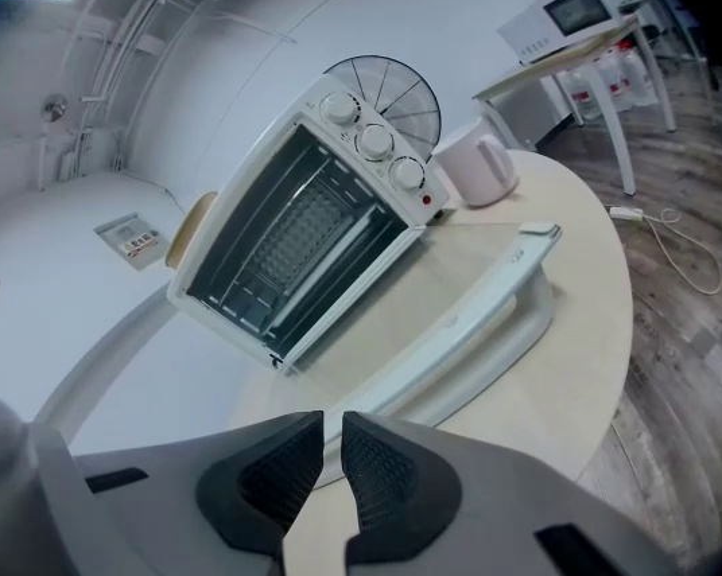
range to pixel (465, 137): 0.193 m
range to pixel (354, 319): 0.311 m
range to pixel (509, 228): 0.184 m
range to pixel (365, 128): 0.231 m
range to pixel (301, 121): 0.223 m
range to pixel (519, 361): 0.105 m
